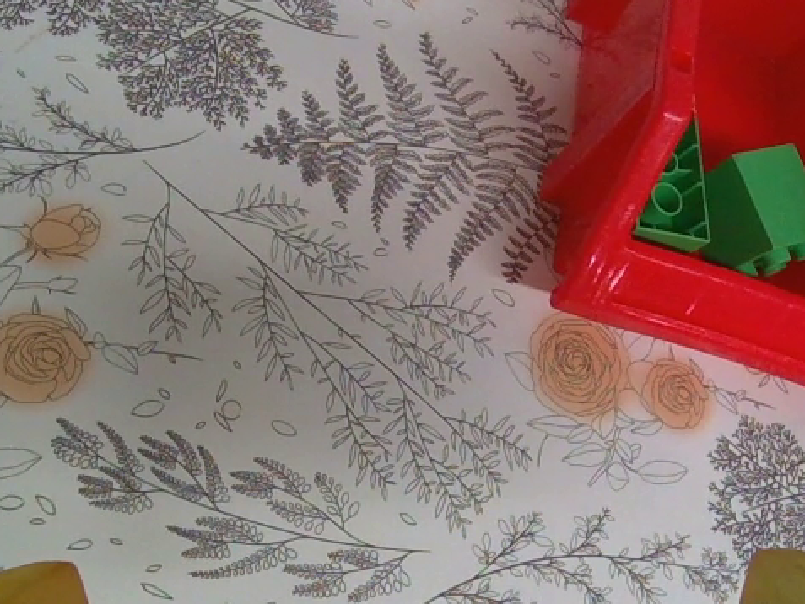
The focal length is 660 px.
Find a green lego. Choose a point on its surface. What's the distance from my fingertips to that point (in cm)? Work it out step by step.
Where the fingertips would meet: pixel (413, 589), depth ~ 9.4 cm
Green lego: pixel (768, 213), depth ~ 23.7 cm
Forward = object depth - fingertip depth = 23.7 - 9.4 = 14.3 cm
Right of the fingertips ~ 13.2 cm
Down from the fingertips ~ -8.3 cm
Distance = sqrt(forward**2 + right**2 + down**2) = sqrt(14.3**2 + 13.2**2 + (-8.3)**2) = 21.2 cm
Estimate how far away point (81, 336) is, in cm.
19.2
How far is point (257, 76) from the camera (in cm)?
23.1
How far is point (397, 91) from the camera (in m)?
0.246
